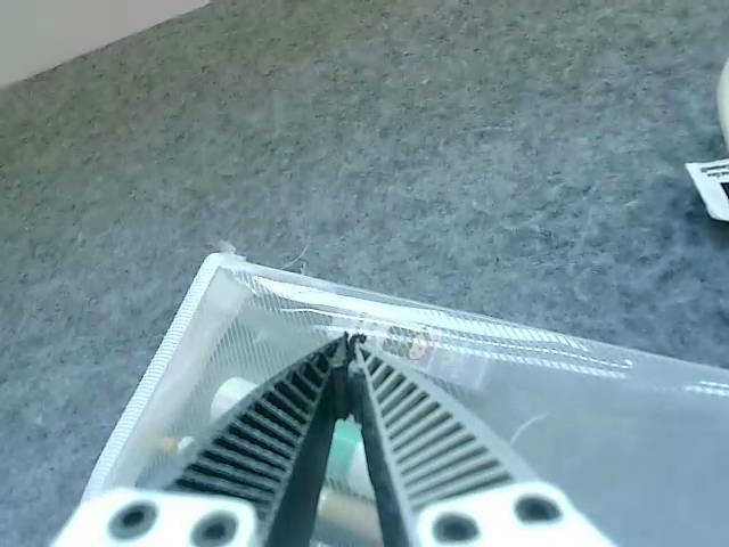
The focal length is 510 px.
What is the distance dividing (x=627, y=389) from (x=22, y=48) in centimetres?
49.2

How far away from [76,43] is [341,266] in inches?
12.93

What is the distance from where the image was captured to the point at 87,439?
0.791ft

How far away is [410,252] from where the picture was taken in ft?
0.809

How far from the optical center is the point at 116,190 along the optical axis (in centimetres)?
36.7

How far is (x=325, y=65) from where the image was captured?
38.1cm

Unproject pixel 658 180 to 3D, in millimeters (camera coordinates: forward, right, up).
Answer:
(225, 129, 47)

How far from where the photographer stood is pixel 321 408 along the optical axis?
11.4cm

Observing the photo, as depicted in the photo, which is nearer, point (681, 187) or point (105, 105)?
point (681, 187)

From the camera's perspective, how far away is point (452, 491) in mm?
83

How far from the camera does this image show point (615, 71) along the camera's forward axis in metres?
0.275

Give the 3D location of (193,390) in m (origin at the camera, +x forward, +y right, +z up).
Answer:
(0.238, -0.079, -0.047)

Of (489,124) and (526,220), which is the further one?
(489,124)

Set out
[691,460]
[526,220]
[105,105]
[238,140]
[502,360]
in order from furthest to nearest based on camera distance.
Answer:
[105,105]
[238,140]
[526,220]
[502,360]
[691,460]

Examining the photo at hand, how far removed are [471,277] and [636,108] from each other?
0.124 meters

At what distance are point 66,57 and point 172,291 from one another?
0.894 feet

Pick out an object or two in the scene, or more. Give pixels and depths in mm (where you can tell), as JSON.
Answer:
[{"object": "tag", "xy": [712, 188], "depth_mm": 212}, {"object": "white-capped pen", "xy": [234, 399]}]

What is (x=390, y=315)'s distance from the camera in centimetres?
22.6
